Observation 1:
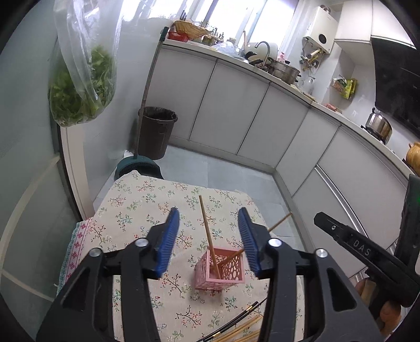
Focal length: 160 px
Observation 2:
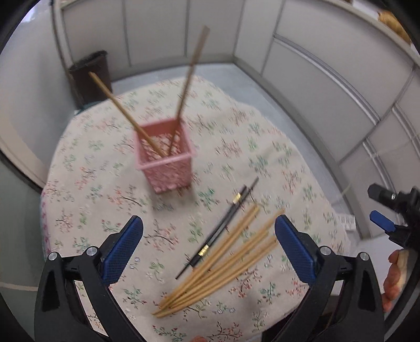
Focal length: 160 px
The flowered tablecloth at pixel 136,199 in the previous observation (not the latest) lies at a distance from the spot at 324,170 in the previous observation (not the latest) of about 102.9 cm.
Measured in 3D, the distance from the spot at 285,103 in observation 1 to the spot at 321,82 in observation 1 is 77.0 cm.
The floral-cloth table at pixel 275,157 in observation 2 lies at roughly 33.5 cm from the camera.
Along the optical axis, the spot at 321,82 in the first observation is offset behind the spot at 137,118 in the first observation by 20.4 cm.
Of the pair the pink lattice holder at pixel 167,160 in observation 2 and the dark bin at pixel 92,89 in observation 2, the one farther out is the dark bin.
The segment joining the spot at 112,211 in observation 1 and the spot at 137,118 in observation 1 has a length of 83.9 cm.
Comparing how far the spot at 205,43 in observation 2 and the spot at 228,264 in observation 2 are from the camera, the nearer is the spot at 228,264 in observation 2.
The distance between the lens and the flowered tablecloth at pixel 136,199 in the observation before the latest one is 42.8 cm.
